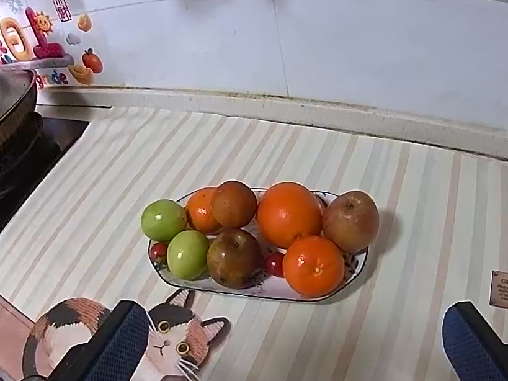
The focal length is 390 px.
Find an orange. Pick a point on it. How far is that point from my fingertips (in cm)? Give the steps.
Where the fingertips would meet: at (297, 304), depth ≈ 12.9 cm
Orange: at (288, 215), depth ≈ 41.4 cm
Ahead = object depth - fingertip depth = 41.4 - 12.9 = 28.5 cm
Right of the fingertips ≈ -0.7 cm
Down from the fingertips ≈ -1.9 cm
Distance = √(ahead² + right² + down²) = √(28.5² + (-0.7)² + (-1.9)²) = 28.6 cm
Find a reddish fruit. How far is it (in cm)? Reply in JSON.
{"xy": [273, 262], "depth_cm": 43.2}
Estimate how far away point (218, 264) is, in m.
0.400
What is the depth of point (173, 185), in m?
0.575
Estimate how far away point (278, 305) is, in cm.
42.3
